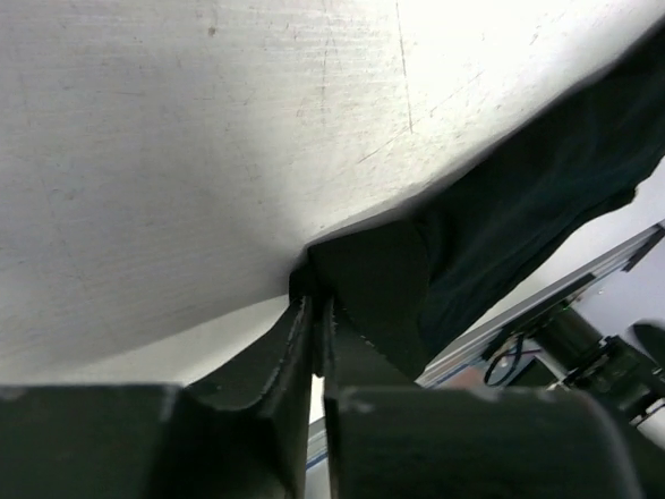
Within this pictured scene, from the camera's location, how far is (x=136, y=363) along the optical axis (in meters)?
0.132

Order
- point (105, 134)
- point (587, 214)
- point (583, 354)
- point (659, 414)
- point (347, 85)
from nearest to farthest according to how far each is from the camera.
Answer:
point (105, 134) → point (347, 85) → point (587, 214) → point (659, 414) → point (583, 354)

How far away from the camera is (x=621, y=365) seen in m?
0.459

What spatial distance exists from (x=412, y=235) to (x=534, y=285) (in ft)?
0.950

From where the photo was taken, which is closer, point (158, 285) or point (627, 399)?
point (158, 285)

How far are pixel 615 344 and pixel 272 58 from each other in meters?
0.526

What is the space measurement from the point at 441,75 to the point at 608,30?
3.40 inches

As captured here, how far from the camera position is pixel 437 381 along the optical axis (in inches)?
17.89

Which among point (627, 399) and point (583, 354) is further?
point (583, 354)

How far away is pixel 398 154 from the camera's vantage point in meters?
0.136

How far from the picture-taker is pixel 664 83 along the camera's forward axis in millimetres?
184

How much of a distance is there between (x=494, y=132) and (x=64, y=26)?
0.139 m

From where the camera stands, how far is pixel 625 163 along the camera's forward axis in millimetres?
200

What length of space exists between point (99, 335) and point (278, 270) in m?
0.053

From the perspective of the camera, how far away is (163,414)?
0.032 m

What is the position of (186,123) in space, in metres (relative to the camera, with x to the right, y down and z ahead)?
(-0.029, -0.025, 0.087)

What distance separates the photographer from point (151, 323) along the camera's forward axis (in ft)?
0.405

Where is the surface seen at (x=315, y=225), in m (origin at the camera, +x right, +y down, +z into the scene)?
(-0.005, -0.007, 0.137)

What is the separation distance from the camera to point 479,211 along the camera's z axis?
0.166 m

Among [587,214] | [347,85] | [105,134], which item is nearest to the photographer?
[105,134]

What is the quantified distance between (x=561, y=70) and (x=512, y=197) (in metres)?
0.048

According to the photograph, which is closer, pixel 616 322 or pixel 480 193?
pixel 480 193

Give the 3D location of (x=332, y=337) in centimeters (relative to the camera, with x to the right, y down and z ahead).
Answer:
(0.0, 2.0, 10.2)
